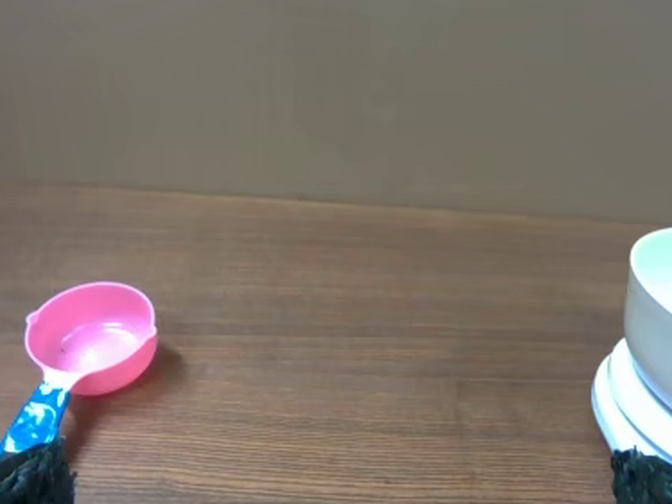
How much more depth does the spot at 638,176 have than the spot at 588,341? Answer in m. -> 0.179
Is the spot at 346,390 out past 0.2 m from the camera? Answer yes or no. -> Yes
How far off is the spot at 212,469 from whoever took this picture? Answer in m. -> 0.304
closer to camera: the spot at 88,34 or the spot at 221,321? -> spot at 221,321
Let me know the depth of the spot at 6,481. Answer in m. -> 0.079
